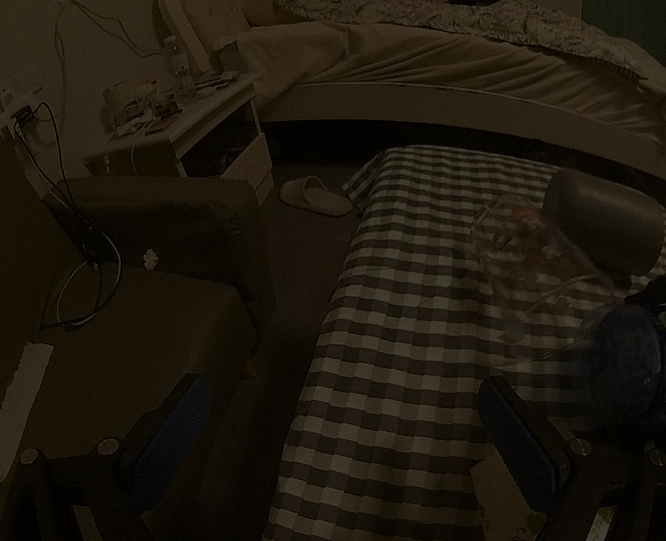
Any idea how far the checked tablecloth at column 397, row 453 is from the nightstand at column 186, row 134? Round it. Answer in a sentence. It's about 79 cm.
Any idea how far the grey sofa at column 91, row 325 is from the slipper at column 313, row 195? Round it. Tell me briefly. 83 cm
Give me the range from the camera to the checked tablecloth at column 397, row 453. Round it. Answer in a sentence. It's roughly 15 cm from the lens.
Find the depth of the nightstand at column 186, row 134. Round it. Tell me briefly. 69 cm, roughly.
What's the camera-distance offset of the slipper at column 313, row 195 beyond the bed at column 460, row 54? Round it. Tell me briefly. About 33 cm.
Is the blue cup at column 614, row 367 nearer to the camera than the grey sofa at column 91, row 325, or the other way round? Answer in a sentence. The blue cup is nearer the lens.
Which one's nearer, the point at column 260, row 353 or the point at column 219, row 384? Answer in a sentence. It looks like the point at column 219, row 384 is nearer.
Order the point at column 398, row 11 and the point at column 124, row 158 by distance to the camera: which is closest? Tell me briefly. Closer: the point at column 124, row 158
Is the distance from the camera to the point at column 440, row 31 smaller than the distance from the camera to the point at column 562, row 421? no
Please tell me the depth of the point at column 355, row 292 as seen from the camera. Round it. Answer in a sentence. The point at column 355, row 292 sits about 22 cm away.
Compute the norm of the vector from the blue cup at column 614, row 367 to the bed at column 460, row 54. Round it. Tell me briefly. Approximately 102 cm.
